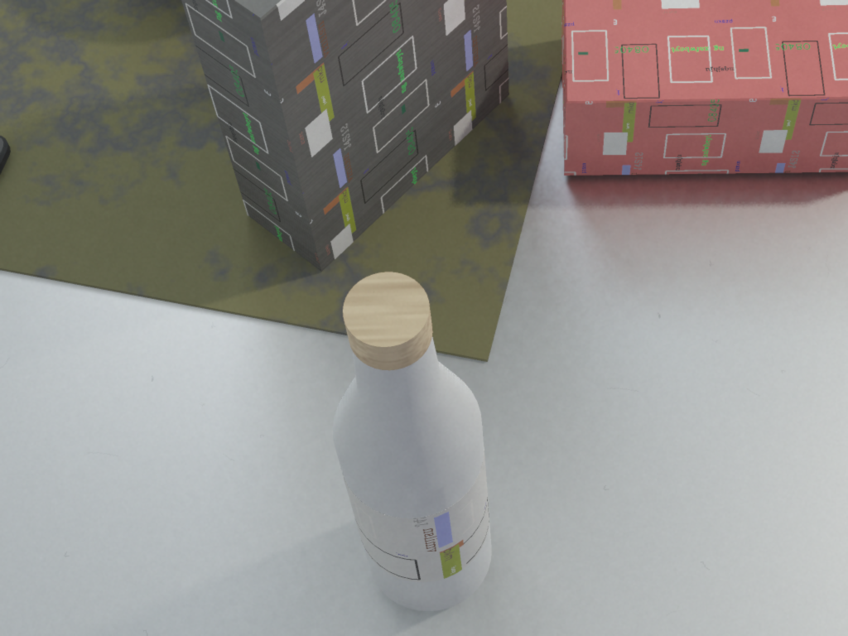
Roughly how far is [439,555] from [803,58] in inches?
12.87

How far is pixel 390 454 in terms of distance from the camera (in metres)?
0.555

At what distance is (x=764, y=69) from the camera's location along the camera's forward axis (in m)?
0.750

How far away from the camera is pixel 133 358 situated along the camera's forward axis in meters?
0.768

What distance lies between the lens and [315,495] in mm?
722

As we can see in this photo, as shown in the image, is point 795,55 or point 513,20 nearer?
point 795,55

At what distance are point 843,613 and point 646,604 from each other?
0.090 metres

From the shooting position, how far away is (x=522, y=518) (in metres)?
0.708

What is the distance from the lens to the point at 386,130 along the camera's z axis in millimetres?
748

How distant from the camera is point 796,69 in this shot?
749mm

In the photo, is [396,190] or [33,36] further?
[33,36]

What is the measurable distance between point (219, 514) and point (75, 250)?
181 millimetres

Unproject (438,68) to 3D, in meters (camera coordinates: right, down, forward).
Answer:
(0.007, -0.129, 0.752)

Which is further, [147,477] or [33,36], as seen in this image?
[33,36]

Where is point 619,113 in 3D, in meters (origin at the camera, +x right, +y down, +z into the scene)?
(0.101, -0.106, 0.755)

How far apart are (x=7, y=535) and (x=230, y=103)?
0.240 m

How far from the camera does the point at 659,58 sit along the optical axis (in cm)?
75.9

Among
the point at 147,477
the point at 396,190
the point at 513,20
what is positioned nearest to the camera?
the point at 147,477

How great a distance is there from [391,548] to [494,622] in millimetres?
88

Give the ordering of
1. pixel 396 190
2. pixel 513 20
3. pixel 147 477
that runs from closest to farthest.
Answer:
pixel 147 477, pixel 396 190, pixel 513 20

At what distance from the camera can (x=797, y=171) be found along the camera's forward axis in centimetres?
79.4

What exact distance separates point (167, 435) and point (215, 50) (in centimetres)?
20.0

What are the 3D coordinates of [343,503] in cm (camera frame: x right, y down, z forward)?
(-4.0, 9.1, 71.9)
